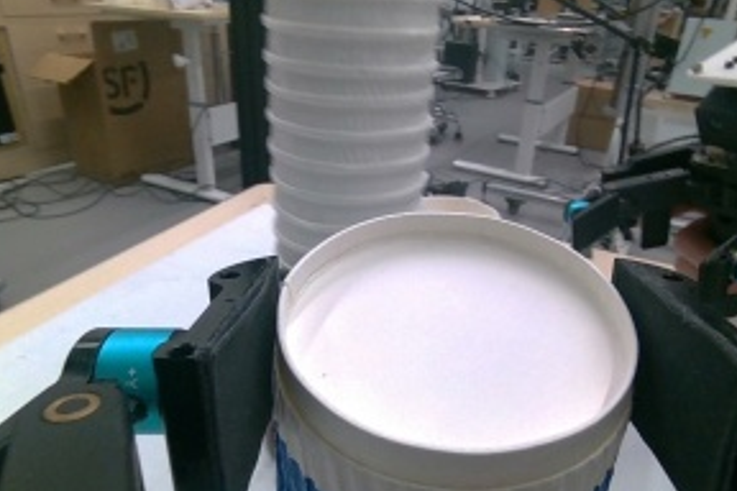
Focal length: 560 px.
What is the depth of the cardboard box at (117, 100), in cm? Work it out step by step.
Real size ≈ 63.2 cm
Opposite edges: (96, 23), (138, 175)
Size in the image = √((138 - 96)² + (175 - 23)²) = 158 px
Depth = focal length · real size / size in the image = 560 · 63.2 / 158 = 224.0 cm
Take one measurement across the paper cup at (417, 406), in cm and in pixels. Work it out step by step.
Real size ≈ 5.2 cm
Opposite edges: (277, 406), (628, 406)
Size in the image = 628 - 277 = 351 px
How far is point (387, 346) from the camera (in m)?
0.091
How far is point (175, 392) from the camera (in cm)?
7.4
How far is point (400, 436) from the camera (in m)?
0.076
